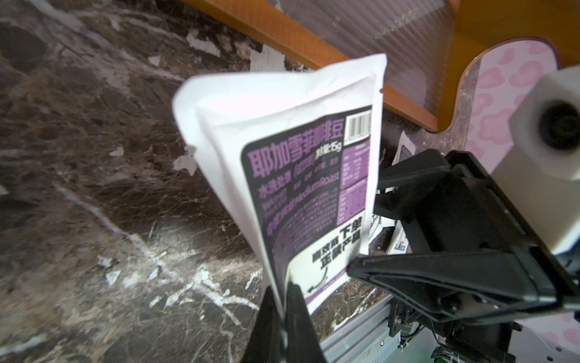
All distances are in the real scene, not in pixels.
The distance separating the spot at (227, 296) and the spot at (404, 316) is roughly 384 millimetres.
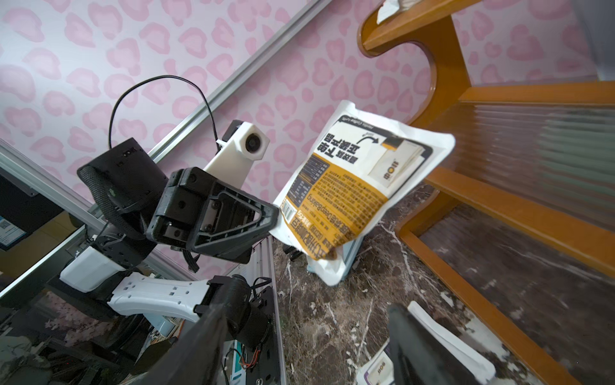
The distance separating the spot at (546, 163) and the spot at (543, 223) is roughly 55 millimetres.
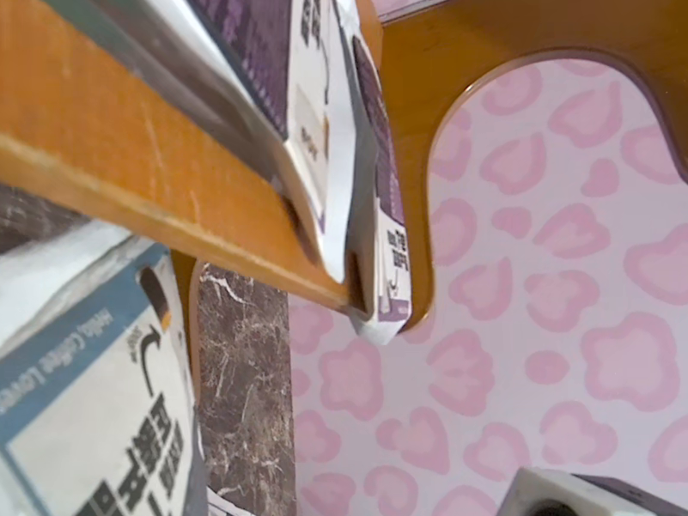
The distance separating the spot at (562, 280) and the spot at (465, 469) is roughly 208 millimetres.
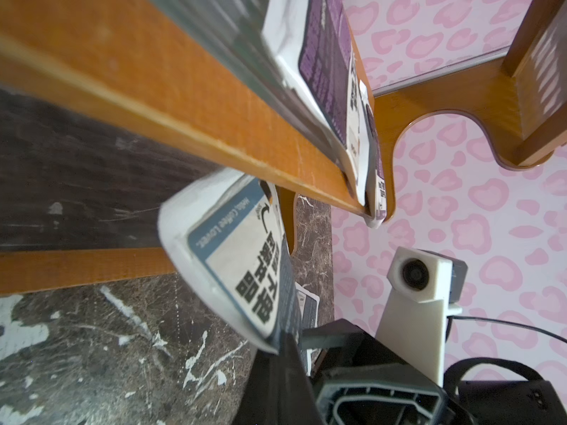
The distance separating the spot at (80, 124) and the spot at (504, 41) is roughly 797 millimetres.
